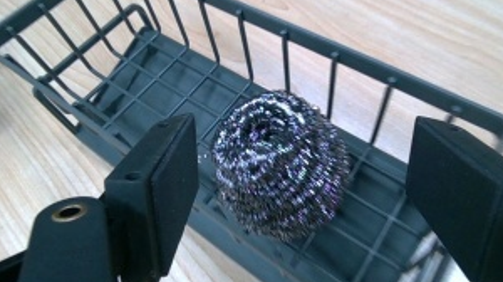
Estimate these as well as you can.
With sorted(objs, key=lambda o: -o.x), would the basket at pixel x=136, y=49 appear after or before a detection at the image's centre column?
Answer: After
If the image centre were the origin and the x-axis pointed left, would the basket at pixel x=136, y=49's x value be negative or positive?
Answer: Positive
